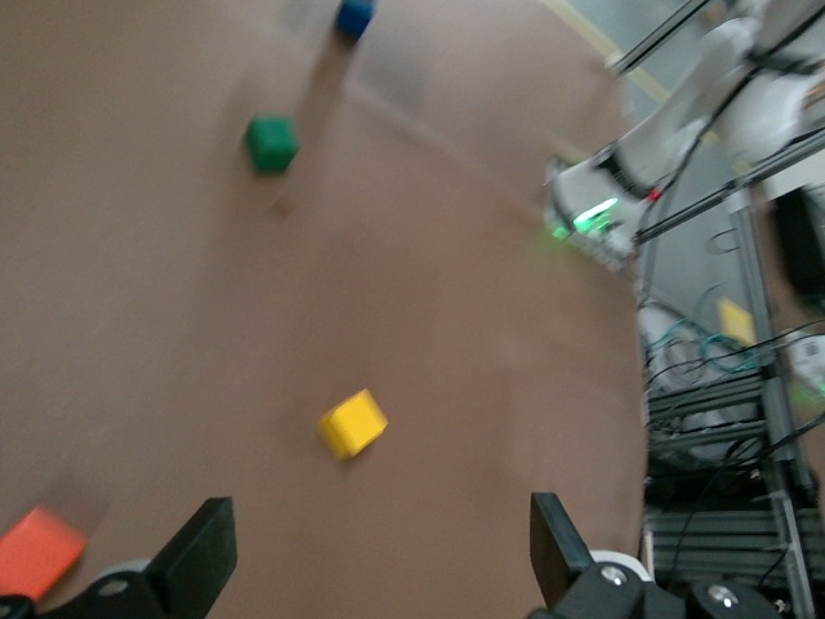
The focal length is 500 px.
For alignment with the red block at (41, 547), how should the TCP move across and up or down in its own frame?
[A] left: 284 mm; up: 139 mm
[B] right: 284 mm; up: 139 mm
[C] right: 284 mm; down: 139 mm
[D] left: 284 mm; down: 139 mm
[D]

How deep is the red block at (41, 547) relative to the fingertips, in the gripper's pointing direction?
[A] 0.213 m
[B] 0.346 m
[A]

